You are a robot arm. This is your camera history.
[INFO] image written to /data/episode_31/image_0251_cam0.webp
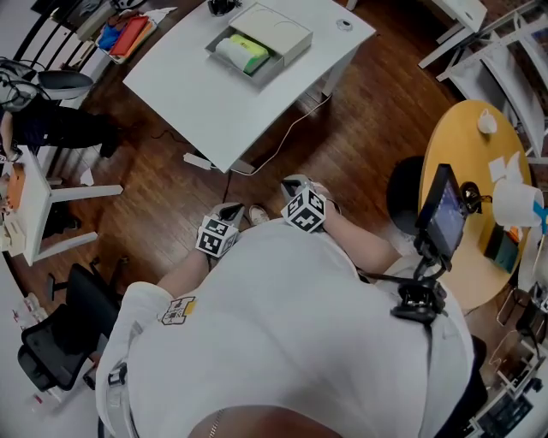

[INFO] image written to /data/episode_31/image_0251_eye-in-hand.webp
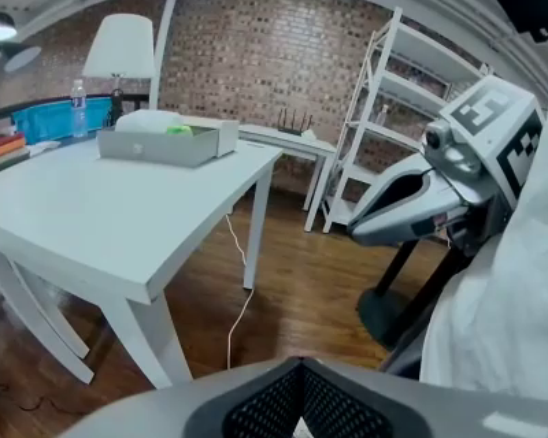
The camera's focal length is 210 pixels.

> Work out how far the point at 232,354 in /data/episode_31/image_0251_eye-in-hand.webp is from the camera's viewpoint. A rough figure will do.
approx. 77 centimetres
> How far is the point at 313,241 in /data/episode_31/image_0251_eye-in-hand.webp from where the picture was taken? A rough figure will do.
approx. 173 centimetres
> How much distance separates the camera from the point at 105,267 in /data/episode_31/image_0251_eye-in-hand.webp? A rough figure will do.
approx. 13 centimetres
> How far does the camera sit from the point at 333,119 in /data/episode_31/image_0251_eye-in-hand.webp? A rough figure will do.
approx. 211 centimetres
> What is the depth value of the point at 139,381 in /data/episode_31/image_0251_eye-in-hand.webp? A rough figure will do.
approx. 58 centimetres
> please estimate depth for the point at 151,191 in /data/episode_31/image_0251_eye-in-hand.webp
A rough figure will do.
approx. 27 centimetres
